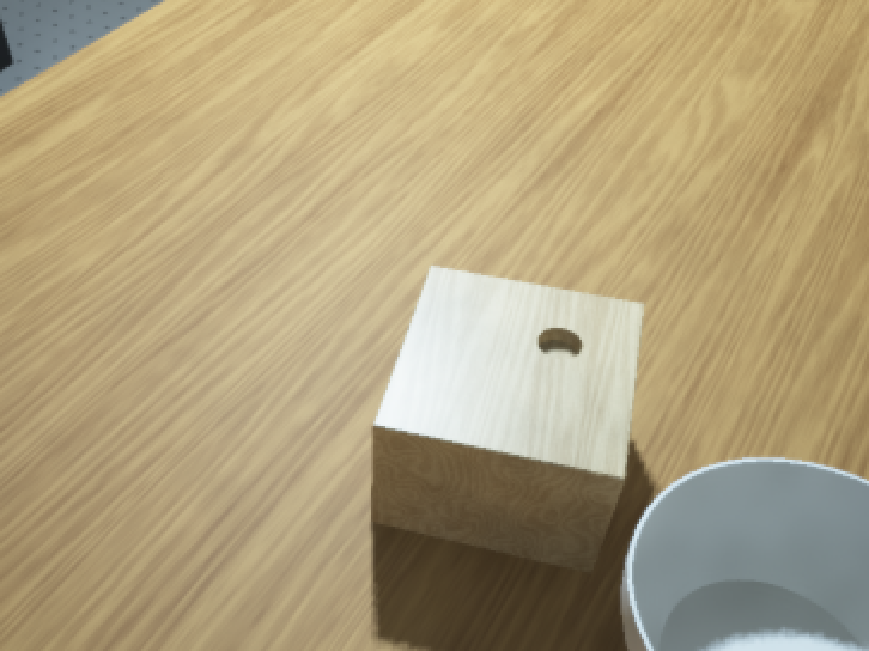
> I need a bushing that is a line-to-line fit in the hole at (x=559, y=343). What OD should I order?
about 14 millimeters
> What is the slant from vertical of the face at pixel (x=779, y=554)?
about 38°
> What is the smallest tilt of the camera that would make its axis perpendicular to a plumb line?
about 43°
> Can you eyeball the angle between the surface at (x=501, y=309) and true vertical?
about 90°
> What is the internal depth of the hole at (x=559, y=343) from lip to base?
about 6 millimeters
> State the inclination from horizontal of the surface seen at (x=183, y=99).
about 0°
